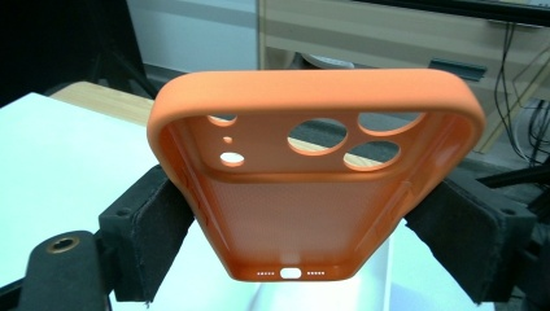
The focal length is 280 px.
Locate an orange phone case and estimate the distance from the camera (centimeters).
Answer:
[311, 188], 8.7 centimeters

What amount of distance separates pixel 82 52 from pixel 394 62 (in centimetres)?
142.8

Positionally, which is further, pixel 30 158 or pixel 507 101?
pixel 507 101

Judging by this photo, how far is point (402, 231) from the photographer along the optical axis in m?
0.349

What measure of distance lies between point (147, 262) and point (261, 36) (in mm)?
1435

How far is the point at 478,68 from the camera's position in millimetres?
1144

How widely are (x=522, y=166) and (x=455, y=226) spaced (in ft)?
5.518

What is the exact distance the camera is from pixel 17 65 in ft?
3.557

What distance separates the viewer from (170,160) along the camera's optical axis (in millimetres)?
67

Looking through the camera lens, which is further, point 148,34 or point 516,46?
point 148,34

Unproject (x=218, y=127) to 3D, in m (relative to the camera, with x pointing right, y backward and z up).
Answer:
(-0.013, -0.068, 0.007)

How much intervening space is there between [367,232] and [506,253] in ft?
0.198

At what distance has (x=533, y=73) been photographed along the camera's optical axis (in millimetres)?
1079

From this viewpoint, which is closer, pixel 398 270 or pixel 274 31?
pixel 398 270

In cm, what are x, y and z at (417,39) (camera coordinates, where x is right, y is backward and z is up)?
(58.7, -115.5, 47.7)

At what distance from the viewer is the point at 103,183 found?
39.6 cm

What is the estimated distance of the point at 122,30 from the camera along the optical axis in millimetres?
1352

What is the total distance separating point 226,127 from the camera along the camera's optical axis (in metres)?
0.068
